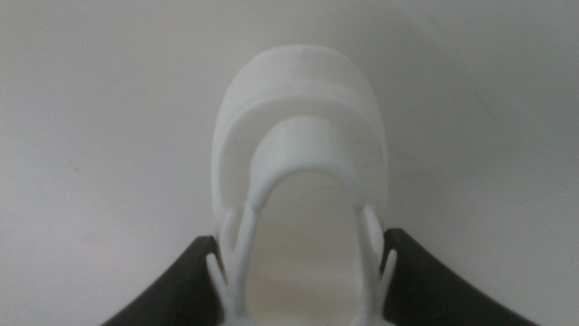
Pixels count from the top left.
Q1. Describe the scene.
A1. A pale, rounded object sits in the middle of the view, running down to the bottom edge. Dark parts, probably the gripper's, show on either side near the bottom. The background is a plain greyish surface, and the picture is rather blurry.

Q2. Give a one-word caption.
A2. Closeup

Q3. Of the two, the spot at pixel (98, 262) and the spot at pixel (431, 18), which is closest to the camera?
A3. spot at pixel (431, 18)

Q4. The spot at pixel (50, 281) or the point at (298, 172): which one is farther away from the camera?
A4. spot at pixel (50, 281)

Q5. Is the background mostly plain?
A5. Yes, mostly plain.

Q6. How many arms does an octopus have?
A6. Eight arms.

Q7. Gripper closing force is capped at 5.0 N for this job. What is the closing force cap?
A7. 5.0 N

